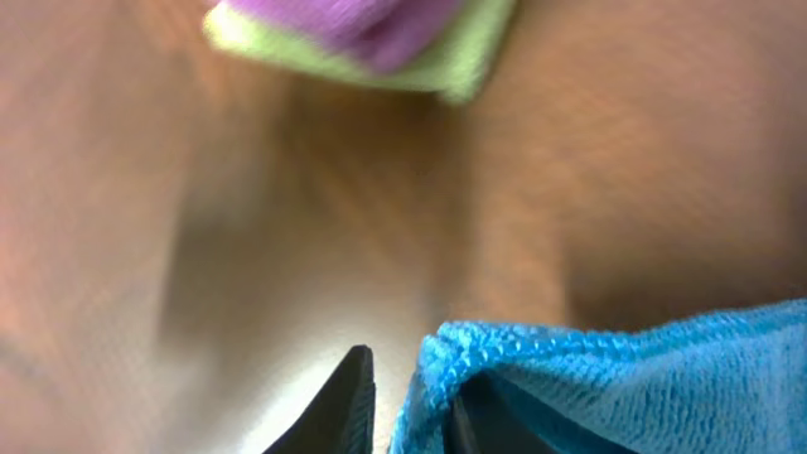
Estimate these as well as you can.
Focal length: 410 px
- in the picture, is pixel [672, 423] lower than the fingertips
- yes
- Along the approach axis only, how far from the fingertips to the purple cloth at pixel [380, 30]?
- 11 cm
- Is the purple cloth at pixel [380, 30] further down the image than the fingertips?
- no
